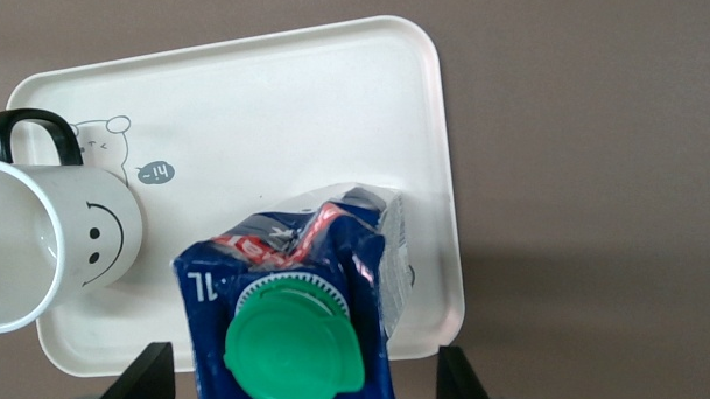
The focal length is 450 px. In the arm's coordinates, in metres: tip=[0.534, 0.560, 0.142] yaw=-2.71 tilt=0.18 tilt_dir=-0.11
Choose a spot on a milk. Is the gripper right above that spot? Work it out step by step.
Milk: pixel (296, 344)
Spot straight below the gripper: (310, 357)
Gap right in the image ≈ 0.009 m, after correcting for the viewing angle (in raw pixels, the point is left of the landing spot)
Gap up in the image ≈ 0.024 m
Image right, in the arm's axes = (cos(yaw), sin(yaw)) = (cos(-2.71), sin(-2.71)) = (-0.908, -0.418)
Image up, in the arm's axes = (-sin(yaw), cos(yaw)) = (0.418, -0.908)
Move = gap right · image right + gap up · image up = 0.009 · (-0.908, -0.418) + 0.024 · (0.418, -0.908) = (0.002, -0.026) m
Target = tip + move = (0.534, 0.560) + (0.002, -0.026) = (0.536, 0.534) m
Distance to move = √(0.002² + (-0.026)²) = 0.026 m
Lined up (within 0.02 m)? 0.026 ≥ 0.02, so no
